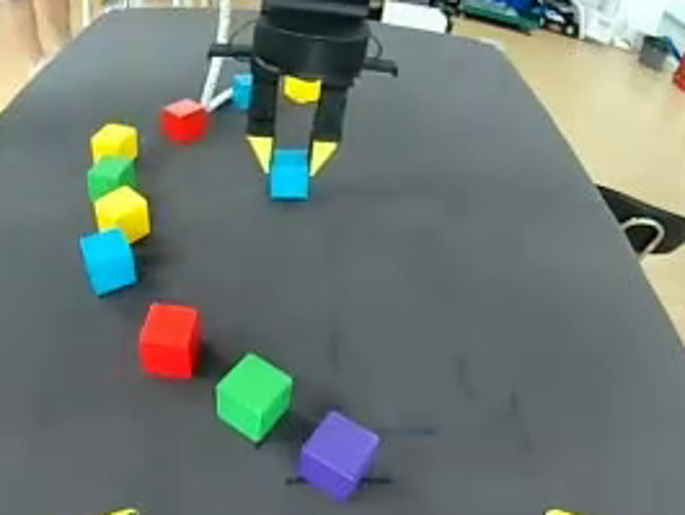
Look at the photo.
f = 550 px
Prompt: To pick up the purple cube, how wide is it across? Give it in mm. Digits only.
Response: 33

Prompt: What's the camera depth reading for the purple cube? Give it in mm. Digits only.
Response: 263

